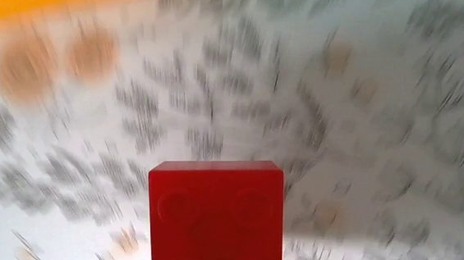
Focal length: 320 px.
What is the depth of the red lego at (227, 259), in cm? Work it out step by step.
True span ≈ 3.1 cm
Edges: (152, 259), (281, 259)
Span in the image = 281 − 152 = 129 px
Distance = focal length × true span ÷ span in the image = 320 × 3.1 ÷ 129 = 7.7 cm
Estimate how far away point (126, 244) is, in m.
0.162
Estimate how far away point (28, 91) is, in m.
0.175
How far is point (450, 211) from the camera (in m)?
0.127
